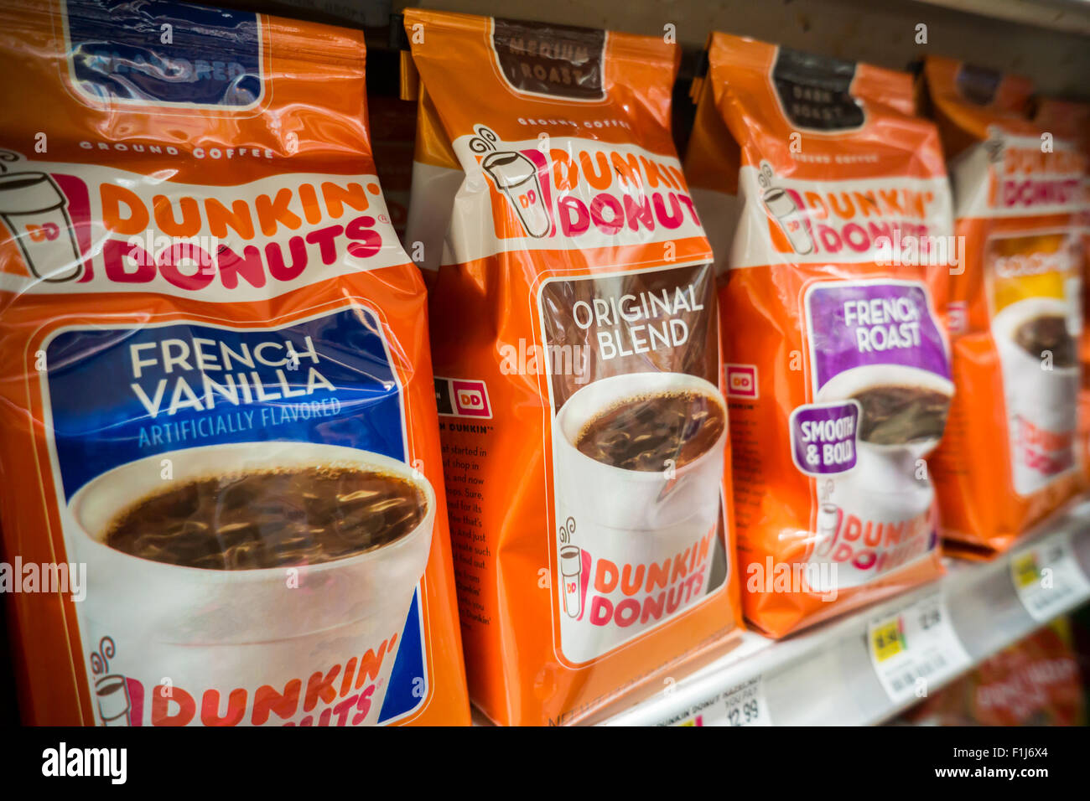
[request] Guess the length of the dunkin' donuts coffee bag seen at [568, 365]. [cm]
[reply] 23.0 cm
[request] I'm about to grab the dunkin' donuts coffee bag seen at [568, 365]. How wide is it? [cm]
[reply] 9.4 cm
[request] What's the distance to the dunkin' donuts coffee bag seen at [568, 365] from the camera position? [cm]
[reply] 27.4 cm
